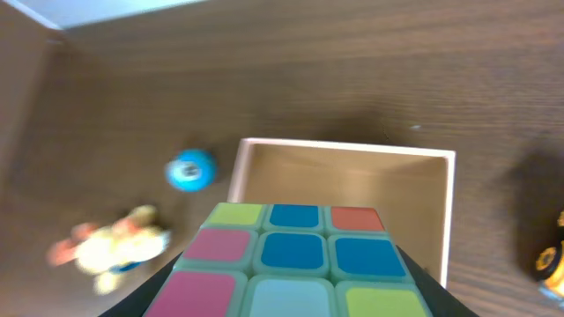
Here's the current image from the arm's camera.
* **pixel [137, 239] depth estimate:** 391 millimetres
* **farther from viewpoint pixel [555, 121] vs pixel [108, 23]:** pixel [108, 23]
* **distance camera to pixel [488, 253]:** 273 millimetres
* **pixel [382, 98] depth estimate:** 354 millimetres
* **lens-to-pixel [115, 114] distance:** 558 millimetres
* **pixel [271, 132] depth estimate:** 406 millimetres
